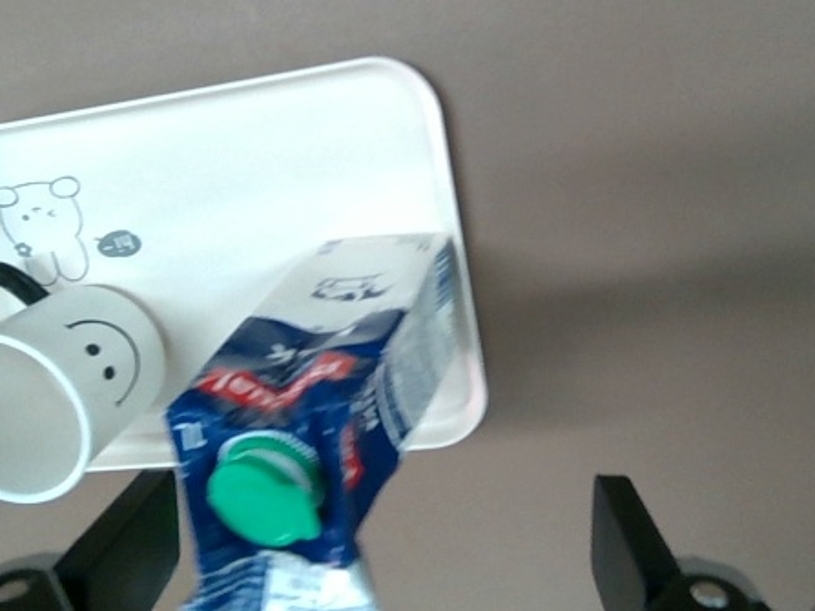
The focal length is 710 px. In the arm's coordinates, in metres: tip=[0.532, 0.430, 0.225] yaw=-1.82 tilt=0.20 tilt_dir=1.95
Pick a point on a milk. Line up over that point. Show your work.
Milk: pixel (307, 434)
Spot straight below the gripper: (482, 249)
Gap right in the image ≈ -0.035 m
Gap up in the image ≈ -0.011 m
Image right, in the arm's axes = (cos(yaw), sin(yaw)) = (cos(-1.82), sin(-1.82)) = (-0.247, -0.969)
Image up, in the arm's axes = (-sin(yaw), cos(yaw)) = (0.969, -0.247)
Move = gap right · image right + gap up · image up = -0.035 · (-0.247, -0.969) + (-0.011) · (0.969, -0.247) = (-0.002, 0.037) m
New position = tip + move = (0.532, 0.430) + (-0.002, 0.037) = (0.530, 0.467) m
Length of the move = √((-0.002)² + 0.037²) = 0.037 m
Lined up before the move (within 0.02 m)? 0.037 ≥ 0.02, so no
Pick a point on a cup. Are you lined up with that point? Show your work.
Cup: pixel (35, 398)
Spot straight below the gripper: (482, 249)
Gap right in the image ≈ -0.258 m
Gap up in the image ≈ -0.089 m
Image right, in the arm's axes = (cos(yaw), sin(yaw)) = (cos(-1.82), sin(-1.82)) = (-0.247, -0.969)
Image up, in the arm's axes = (-sin(yaw), cos(yaw)) = (0.969, -0.247)
Move = gap right · image right + gap up · image up = -0.258 · (-0.247, -0.969) + (-0.089) · (0.969, -0.247) = (-0.023, 0.272) m
New position = tip + move = (0.532, 0.430) + (-0.023, 0.272) = (0.509, 0.702) m
Length of the move = √((-0.023)² + 0.272²) = 0.273 m
Lined up (within 0.02 m)? 0.273 ≥ 0.02, so no
